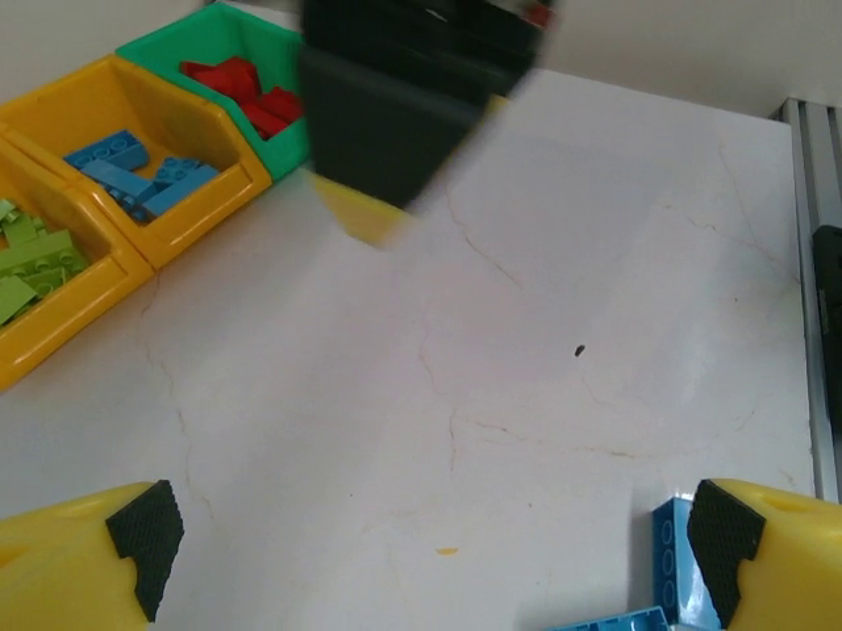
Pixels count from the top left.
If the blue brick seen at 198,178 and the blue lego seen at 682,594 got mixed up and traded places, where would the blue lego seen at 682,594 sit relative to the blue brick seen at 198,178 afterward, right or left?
Left.
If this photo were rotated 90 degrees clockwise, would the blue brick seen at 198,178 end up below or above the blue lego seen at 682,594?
Above.
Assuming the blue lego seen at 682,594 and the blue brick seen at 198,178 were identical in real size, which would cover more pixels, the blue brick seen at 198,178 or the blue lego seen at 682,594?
The blue lego.
